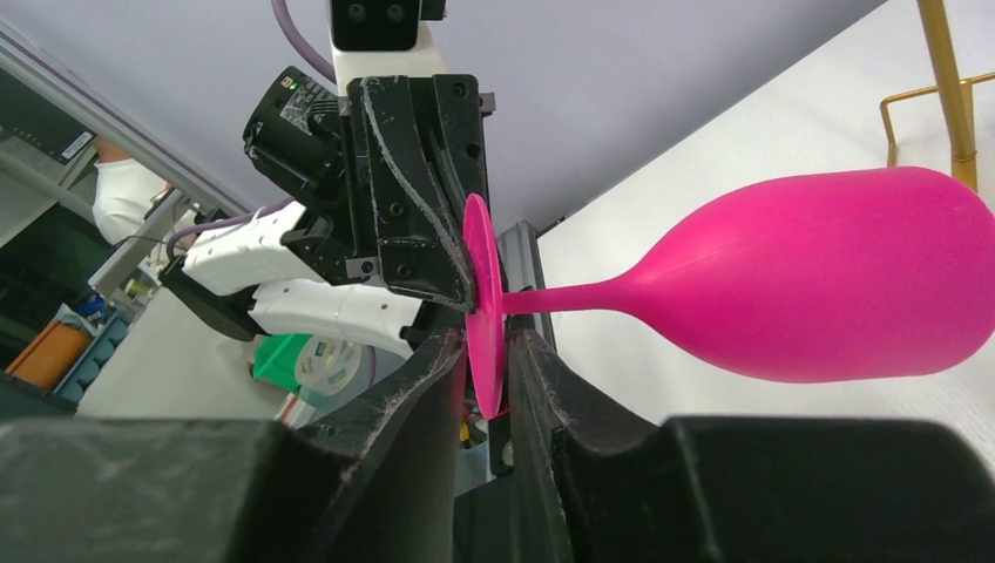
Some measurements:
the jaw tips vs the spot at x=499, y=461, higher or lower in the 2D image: higher
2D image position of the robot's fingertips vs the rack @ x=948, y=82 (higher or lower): lower
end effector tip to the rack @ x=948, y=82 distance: 34 cm
